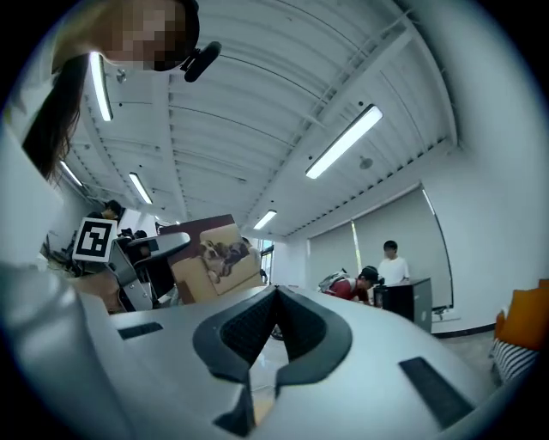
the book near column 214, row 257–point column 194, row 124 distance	6.7 feet
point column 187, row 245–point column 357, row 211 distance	10.5 feet
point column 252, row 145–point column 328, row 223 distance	9.0 feet
